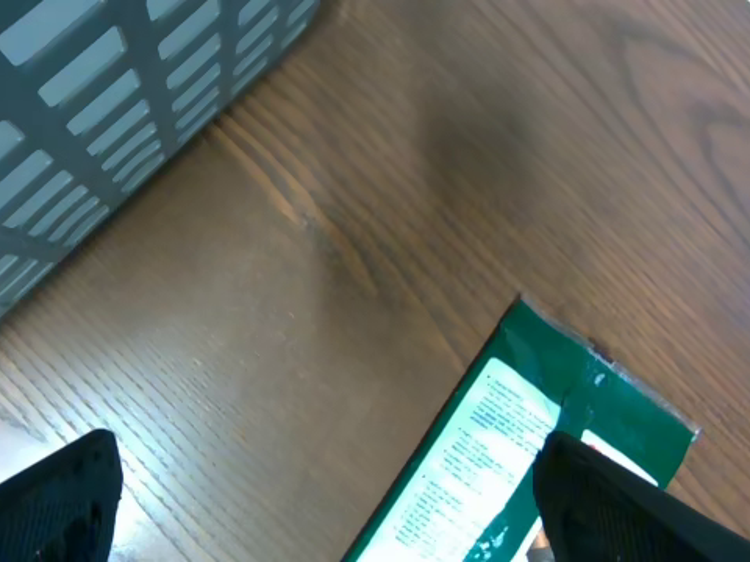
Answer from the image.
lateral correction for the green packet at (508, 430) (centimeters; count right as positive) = 10.7
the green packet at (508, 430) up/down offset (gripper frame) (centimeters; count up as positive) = -13.4
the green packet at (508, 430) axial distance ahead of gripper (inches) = 6.1
